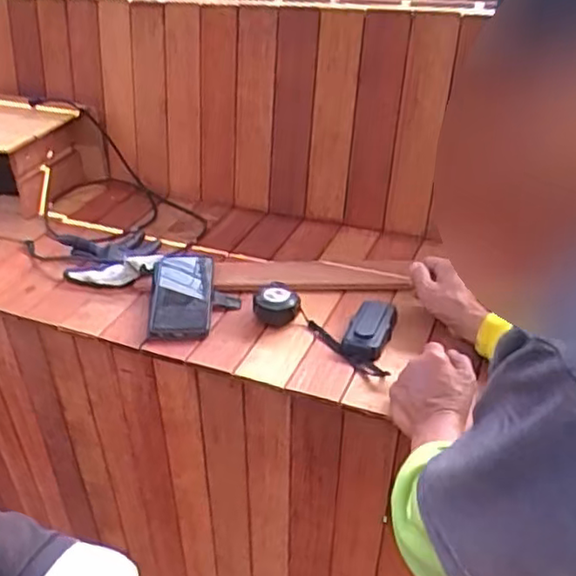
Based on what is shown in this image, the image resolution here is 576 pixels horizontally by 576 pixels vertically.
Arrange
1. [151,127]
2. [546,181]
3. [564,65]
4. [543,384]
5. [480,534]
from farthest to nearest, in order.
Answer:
1. [151,127]
2. [546,181]
3. [564,65]
4. [480,534]
5. [543,384]

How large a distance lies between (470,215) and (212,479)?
0.669 metres

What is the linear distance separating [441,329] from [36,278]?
60.6 centimetres

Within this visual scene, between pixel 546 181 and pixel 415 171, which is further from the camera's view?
pixel 415 171

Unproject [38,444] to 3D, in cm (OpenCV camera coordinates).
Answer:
(-44.8, 28.1, 110.2)

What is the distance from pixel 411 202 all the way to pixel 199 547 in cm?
77.3

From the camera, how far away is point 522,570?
355mm

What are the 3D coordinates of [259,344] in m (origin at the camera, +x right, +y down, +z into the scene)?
(-0.039, 0.074, 0.838)

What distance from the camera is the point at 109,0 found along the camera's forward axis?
117.3cm

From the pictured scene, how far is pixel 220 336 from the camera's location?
0.848 meters

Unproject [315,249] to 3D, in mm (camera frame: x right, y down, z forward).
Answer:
(42, -60, 1060)

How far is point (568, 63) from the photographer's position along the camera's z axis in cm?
78.2

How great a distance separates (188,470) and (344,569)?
273 mm

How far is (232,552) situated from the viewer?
102.5cm

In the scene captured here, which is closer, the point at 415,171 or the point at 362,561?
the point at 362,561

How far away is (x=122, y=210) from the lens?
1222mm

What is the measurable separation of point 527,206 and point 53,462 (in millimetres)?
930

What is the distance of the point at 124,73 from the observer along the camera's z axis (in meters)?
1.213

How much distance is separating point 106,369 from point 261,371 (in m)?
0.263

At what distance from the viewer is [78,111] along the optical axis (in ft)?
3.743

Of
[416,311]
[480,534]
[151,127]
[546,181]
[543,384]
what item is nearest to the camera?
[543,384]

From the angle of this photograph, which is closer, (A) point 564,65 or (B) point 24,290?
(A) point 564,65

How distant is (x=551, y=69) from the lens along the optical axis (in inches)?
31.29
